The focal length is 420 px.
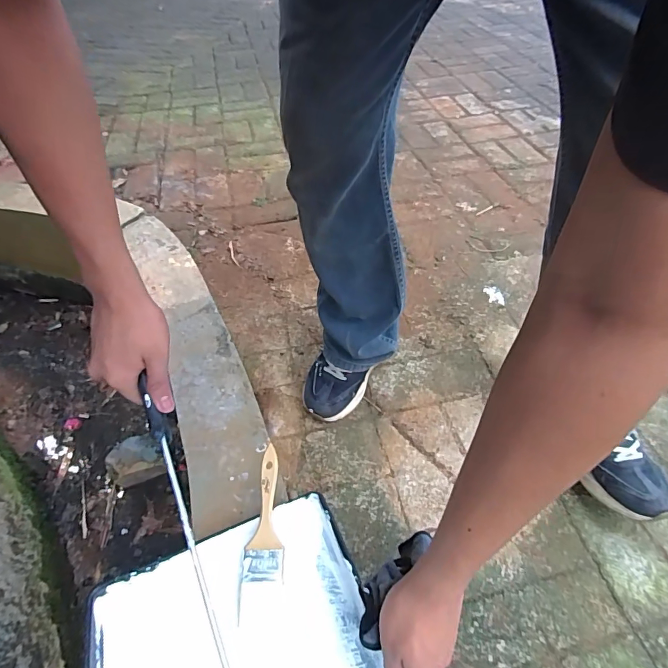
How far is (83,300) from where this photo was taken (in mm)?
1428

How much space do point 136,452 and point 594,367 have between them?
1.051m

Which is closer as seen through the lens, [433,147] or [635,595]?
[635,595]

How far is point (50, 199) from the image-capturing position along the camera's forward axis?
0.353m

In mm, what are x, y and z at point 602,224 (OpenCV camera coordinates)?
(125, -51, 196)

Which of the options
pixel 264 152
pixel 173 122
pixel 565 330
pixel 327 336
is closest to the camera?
pixel 565 330

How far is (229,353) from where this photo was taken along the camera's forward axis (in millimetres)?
748

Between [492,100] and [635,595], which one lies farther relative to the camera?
[492,100]

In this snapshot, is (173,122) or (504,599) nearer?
(504,599)

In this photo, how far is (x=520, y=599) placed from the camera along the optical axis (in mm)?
596

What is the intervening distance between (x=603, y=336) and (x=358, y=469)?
572mm

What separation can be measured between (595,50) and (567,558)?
0.653 m

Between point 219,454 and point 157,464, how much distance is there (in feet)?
1.674

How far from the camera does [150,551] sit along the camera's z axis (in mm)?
927

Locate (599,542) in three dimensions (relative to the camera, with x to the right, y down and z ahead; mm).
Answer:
(405, 318, 645)

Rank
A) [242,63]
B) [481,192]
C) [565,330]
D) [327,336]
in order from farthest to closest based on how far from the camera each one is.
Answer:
[242,63] > [481,192] > [327,336] > [565,330]

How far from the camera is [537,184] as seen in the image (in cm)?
133.5

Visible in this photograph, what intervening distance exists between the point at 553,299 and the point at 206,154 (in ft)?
5.053

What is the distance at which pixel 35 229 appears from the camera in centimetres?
130.2

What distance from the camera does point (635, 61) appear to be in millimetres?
165

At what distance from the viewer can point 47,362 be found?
50.45 inches

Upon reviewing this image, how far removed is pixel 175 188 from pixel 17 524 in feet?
3.281

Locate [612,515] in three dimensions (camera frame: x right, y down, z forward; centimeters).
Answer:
(44.4, 28.9, 67.2)
